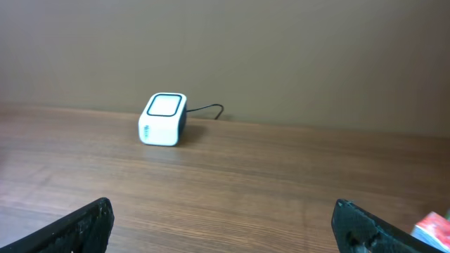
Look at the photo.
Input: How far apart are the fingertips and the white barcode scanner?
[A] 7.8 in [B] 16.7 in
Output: B
